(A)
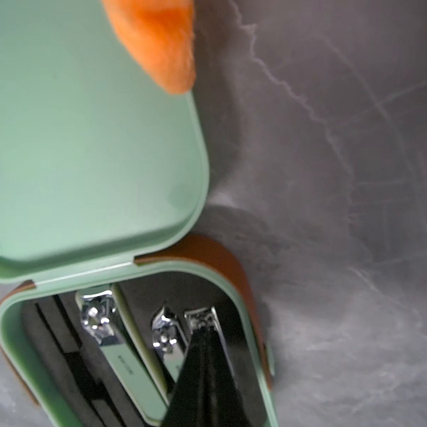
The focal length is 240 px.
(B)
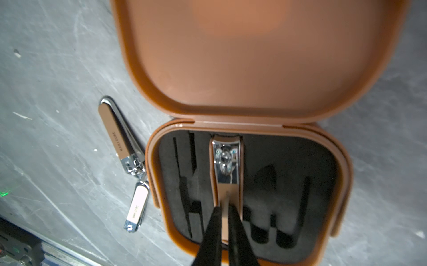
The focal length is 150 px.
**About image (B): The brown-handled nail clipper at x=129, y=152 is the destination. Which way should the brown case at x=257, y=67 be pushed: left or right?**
left

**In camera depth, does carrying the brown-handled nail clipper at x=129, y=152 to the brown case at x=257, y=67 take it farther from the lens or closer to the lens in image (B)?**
closer

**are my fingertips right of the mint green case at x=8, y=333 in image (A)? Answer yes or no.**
yes

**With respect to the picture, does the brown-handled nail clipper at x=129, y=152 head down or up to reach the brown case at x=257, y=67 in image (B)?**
up

